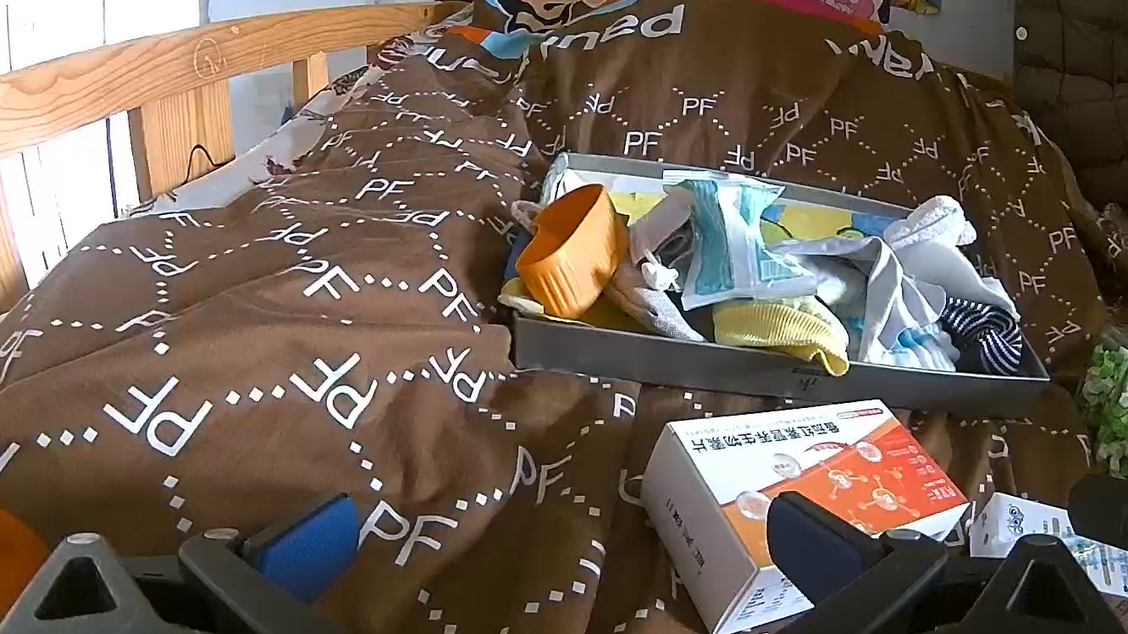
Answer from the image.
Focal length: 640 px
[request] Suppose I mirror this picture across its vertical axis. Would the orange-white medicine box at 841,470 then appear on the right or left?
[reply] left
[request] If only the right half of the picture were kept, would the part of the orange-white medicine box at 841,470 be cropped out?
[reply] no
